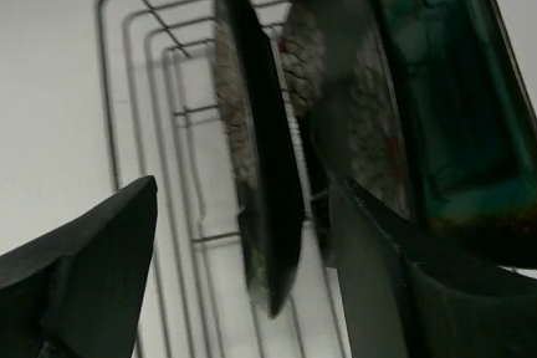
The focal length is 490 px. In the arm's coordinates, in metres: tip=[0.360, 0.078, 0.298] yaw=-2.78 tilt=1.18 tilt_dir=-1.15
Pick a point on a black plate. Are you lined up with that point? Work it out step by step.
Black plate: pixel (247, 87)
Going straight down, the gripper lands at: (271, 212)
Offset right in the picture ≈ -0.008 m
Offset up in the picture ≈ 0.054 m
Picture right, in the arm's axes = (cos(yaw), sin(yaw)) = (cos(-2.78), sin(-2.78)) = (-0.935, -0.354)
Picture up, in the arm's axes = (-sin(yaw), cos(yaw)) = (0.354, -0.935)
Move = offset right × picture right + offset up × picture up = -0.008 × (-0.935, -0.354) + 0.054 × (0.354, -0.935) = (0.027, -0.048) m
Target = tip + move = (0.360, 0.078) + (0.027, -0.048) = (0.387, 0.030) m
Length of the move = √(0.027² + (-0.048)²) = 0.055 m
Lined up (within 0.02 m)? 0.055 ≥ 0.02, so no
